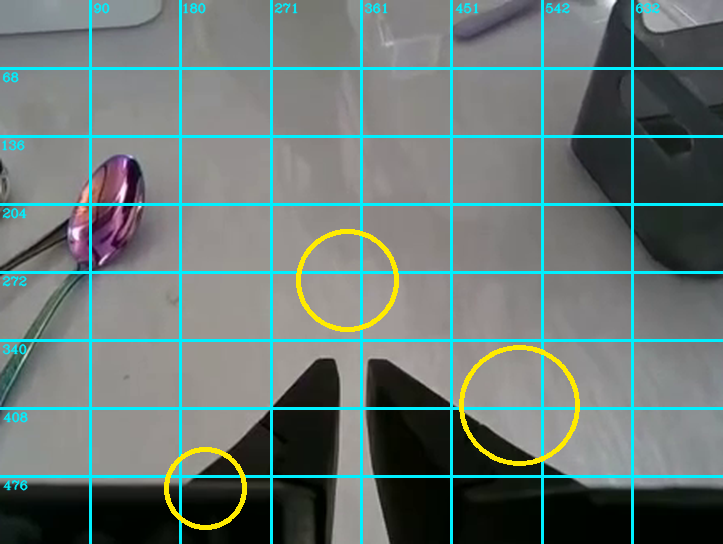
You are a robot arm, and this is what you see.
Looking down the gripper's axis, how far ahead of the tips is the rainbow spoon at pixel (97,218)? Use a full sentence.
Depth-wise, along the approach, the rainbow spoon at pixel (97,218) lies in front of the fingers by 18.2 centimetres.
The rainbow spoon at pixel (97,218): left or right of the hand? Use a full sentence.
Relative to the end effector, the rainbow spoon at pixel (97,218) falls on the left.
